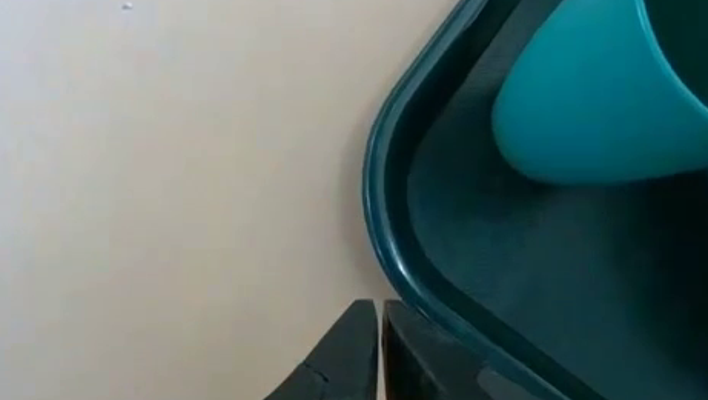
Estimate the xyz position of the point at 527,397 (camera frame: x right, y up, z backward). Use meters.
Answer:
(0.022, -0.025, -0.062)

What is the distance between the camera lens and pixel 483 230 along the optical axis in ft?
0.691

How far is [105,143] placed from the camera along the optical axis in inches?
8.36

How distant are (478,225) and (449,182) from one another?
0.86 inches

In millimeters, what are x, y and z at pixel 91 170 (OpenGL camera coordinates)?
(-112, 13, -208)

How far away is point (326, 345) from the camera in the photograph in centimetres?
7.9

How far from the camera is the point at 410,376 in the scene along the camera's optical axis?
7.7 cm

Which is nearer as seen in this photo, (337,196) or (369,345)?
(369,345)

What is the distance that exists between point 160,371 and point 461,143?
156 mm

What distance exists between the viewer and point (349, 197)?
0.750ft

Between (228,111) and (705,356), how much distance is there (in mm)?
242

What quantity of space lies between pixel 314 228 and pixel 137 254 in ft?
0.248

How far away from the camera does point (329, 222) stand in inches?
8.83

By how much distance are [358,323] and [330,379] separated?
0.074 ft

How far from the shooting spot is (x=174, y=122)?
221 millimetres

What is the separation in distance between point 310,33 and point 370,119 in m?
0.050

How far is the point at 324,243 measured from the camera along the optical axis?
0.726 ft

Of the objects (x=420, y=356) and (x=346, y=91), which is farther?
(x=346, y=91)

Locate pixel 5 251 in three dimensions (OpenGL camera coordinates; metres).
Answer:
(-0.141, -0.021, -0.193)

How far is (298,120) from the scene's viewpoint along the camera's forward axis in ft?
0.760

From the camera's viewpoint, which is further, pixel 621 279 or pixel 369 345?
pixel 621 279
